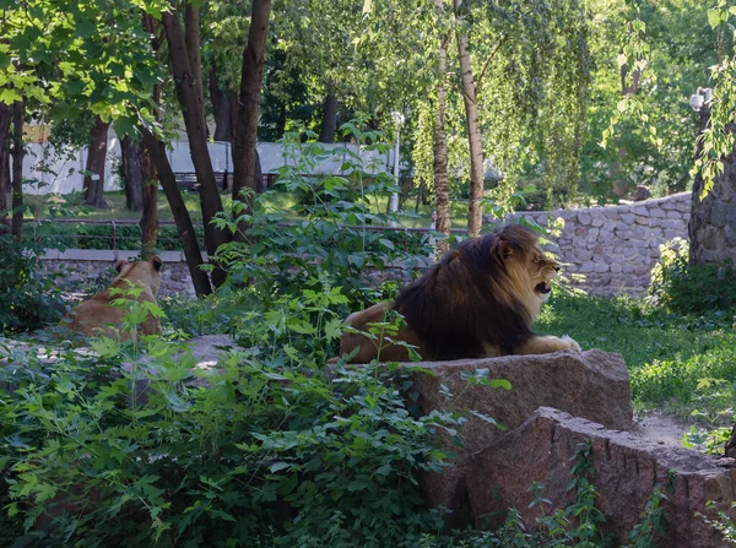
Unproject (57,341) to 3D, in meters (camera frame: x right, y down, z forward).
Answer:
(-2.30, 0.50, 7.47)

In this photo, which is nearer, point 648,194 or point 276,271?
point 276,271

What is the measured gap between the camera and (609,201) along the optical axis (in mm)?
37906

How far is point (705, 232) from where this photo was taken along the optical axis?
15812 millimetres

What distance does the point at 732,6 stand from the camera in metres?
5.63

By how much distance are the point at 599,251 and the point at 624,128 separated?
13.6 meters

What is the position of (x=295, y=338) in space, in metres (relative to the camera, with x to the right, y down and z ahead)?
(-0.45, 0.40, 6.21)

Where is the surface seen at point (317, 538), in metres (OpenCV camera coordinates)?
(-0.23, 1.20, 4.57)

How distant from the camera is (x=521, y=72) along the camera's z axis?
15375 millimetres

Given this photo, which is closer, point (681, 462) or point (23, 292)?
point (681, 462)

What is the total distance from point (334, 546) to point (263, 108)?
1485 inches

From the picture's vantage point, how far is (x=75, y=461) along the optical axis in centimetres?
490

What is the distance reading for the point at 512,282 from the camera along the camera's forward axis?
6.02 m

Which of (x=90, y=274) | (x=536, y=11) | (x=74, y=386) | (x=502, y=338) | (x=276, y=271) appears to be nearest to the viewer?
(x=74, y=386)

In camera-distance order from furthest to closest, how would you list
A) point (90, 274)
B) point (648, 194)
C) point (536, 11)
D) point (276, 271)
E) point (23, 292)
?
point (648, 194), point (90, 274), point (536, 11), point (23, 292), point (276, 271)

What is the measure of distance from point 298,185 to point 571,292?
11854mm

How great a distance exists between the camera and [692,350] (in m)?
10.7

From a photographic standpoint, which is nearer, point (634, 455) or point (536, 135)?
point (634, 455)

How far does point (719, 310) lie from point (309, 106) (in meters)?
28.1

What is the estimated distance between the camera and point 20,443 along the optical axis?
16.6 feet

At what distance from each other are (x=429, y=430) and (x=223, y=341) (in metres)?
5.03

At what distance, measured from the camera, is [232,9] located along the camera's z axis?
1961 cm

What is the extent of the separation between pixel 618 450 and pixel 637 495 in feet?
0.67
